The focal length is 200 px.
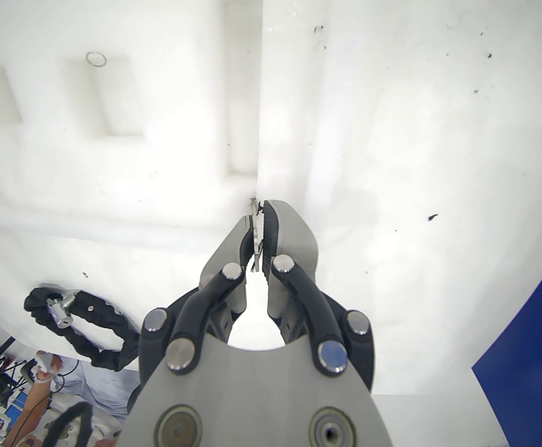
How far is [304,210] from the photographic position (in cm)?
17.2

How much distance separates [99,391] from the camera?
25.81 inches

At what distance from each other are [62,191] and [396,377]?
499 millimetres

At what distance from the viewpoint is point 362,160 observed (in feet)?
0.475

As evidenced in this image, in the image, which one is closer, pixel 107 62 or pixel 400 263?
pixel 107 62

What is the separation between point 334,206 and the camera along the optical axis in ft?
0.548

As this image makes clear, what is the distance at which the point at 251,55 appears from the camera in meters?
0.124

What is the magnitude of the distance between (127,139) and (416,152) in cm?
21.1

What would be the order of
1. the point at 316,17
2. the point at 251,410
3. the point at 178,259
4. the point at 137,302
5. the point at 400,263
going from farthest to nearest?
the point at 137,302 > the point at 178,259 > the point at 400,263 > the point at 316,17 > the point at 251,410

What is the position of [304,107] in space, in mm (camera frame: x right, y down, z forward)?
(27, -73, 134)

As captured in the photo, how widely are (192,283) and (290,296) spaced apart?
197 millimetres

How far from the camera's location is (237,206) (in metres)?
0.176

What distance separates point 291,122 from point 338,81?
38mm

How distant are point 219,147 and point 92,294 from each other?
0.997ft

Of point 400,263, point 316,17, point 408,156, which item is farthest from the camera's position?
point 400,263

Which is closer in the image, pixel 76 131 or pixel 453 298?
pixel 76 131

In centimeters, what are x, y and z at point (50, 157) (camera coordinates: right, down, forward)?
(-18.2, -5.0, 16.2)

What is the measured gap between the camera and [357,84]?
0.399 feet

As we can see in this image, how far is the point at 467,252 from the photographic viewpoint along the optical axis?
0.557 feet

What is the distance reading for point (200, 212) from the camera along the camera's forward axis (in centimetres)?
18.5

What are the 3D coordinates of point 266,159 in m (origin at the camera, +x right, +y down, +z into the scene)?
(0.002, -0.043, 0.155)

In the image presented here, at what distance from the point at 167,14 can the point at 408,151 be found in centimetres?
17.4

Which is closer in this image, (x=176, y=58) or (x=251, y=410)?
(x=251, y=410)
